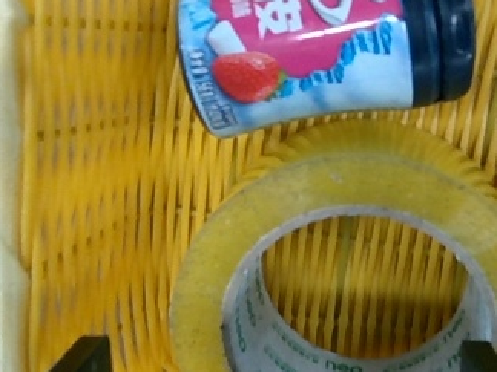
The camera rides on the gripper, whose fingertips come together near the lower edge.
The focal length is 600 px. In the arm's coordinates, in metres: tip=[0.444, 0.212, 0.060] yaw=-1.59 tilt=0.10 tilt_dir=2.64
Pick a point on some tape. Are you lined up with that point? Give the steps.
Tape: at (361, 308)
Spot straight below the gripper: (307, 263)
Offset right in the picture ≈ 0.020 m
Offset up in the picture ≈ -0.018 m
Picture right, in the arm's axes = (cos(yaw), sin(yaw)) = (cos(-1.59), sin(-1.59)) = (-0.019, -1.000)
Picture up, in the arm's axes = (-sin(yaw), cos(yaw)) = (1.000, -0.019)
Move = offset right × picture right + offset up × picture up = 0.020 × (-0.019, -1.000) + (-0.018) × (1.000, -0.019) = (-0.018, -0.020) m
Goal = tip + move = (0.444, 0.212) + (-0.018, -0.020) = (0.426, 0.192) m
Distance to move = √((-0.018)² + (-0.020)²) = 0.027 m
Lined up (within 0.02 m)? 0.027 ≥ 0.02, so no
